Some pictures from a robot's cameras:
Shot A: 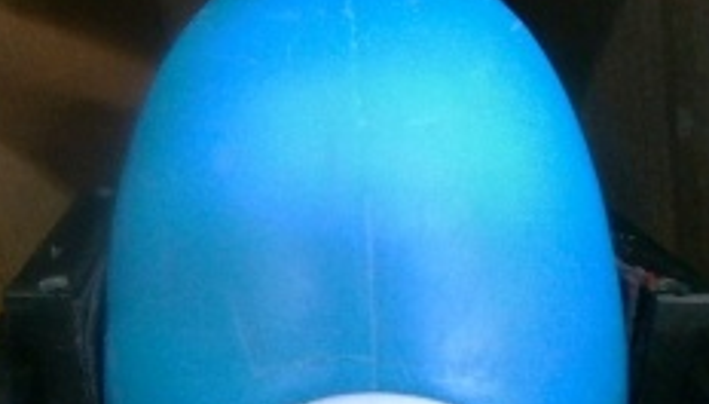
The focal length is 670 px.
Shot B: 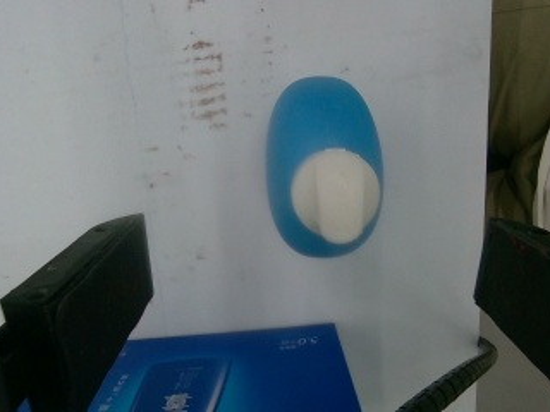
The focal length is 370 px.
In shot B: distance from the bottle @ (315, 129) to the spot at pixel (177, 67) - 19.8 centimeters
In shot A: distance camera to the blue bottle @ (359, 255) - 6.7 centimeters
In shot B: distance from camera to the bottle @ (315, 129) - 15.4 centimeters
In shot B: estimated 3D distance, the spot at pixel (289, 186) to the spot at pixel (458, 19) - 25.6 centimeters
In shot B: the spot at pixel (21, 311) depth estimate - 5.8 centimeters
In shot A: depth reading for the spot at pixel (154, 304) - 6.9 centimeters
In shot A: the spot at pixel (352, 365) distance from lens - 6.5 centimeters
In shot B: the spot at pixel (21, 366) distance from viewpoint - 6.1 centimeters
